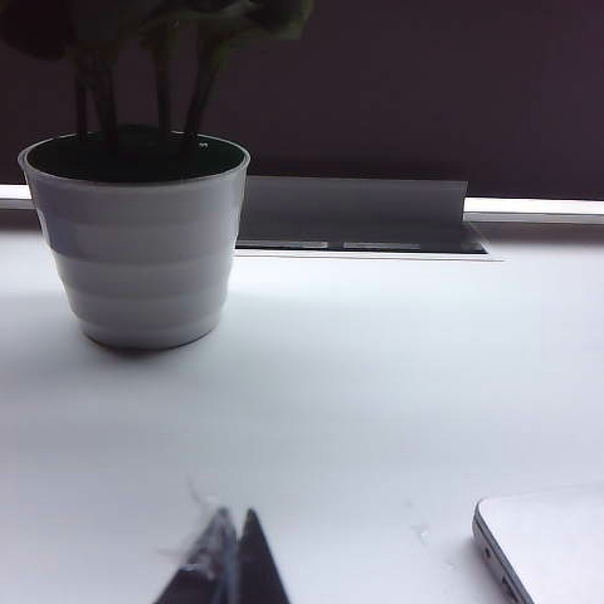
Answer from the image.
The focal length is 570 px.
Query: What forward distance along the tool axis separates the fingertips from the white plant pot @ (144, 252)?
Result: About 28.7cm along the axis.
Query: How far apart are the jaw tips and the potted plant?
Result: approx 29.7cm
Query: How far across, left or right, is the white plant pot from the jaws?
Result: Estimate: 9.2cm to the left.
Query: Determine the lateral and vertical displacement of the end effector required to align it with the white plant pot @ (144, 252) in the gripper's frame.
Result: It's 9.2cm to the left and 7.6cm down.
